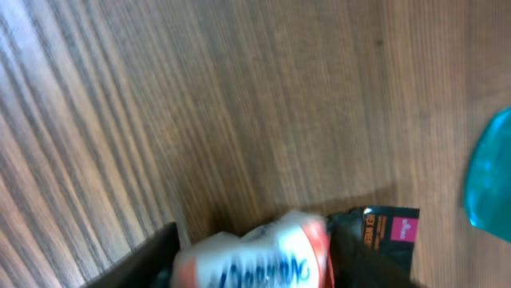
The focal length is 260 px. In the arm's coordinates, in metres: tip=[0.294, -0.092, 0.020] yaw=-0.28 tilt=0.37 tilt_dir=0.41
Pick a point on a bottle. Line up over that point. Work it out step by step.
Bottle: at (489, 175)
Spot straight below the gripper: (253, 236)
Offset right in the picture ~ 0.149 m
Offset up in the picture ~ 0.003 m
Picture right, in the arm's axes = (cos(yaw), sin(yaw)) = (cos(-0.28), sin(-0.28)) = (0.961, -0.276)
Picture up, in the arm's axes = (-sin(yaw), cos(yaw)) = (0.276, 0.961)
Move = offset right * picture right + offset up * picture up = 0.149 * (0.961, -0.276) + 0.003 * (0.276, 0.961) = (0.144, -0.038) m
New position = tip + move = (0.294, -0.092) + (0.144, -0.038) = (0.438, -0.130) m
Distance to move = sqrt(0.144**2 + (-0.038)**2) = 0.149 m
Lined up before moving (within 0.02 m)? 0.149 >= 0.02, so no
